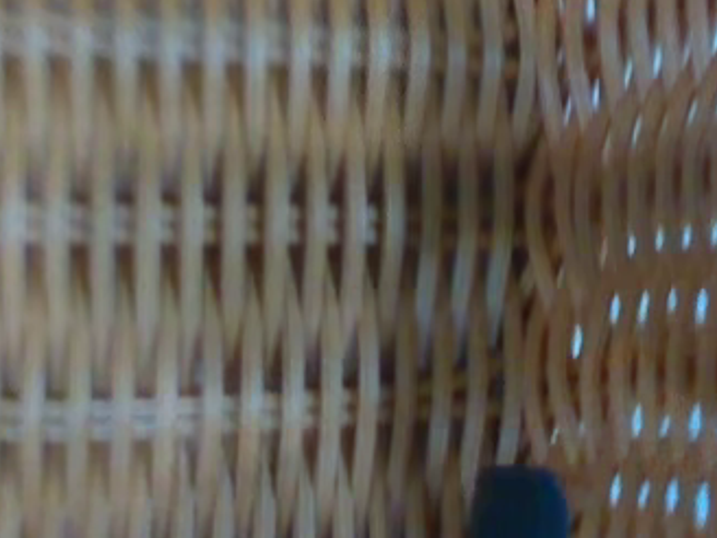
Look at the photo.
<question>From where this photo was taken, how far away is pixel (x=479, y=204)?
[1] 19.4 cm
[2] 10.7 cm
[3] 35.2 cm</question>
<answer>1</answer>
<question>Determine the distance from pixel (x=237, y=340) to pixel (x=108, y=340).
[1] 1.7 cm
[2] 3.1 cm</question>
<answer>1</answer>
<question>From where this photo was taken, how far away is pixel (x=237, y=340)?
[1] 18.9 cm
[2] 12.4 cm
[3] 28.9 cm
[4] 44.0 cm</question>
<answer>1</answer>
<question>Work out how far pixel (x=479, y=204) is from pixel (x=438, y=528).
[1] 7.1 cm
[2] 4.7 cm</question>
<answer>2</answer>
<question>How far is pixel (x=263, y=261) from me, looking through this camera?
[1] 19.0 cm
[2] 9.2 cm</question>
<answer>1</answer>
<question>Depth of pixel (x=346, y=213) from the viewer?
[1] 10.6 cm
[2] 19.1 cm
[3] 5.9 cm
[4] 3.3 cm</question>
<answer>2</answer>
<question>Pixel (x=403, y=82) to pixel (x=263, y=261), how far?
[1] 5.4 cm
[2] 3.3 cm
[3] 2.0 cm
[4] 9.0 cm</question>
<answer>2</answer>
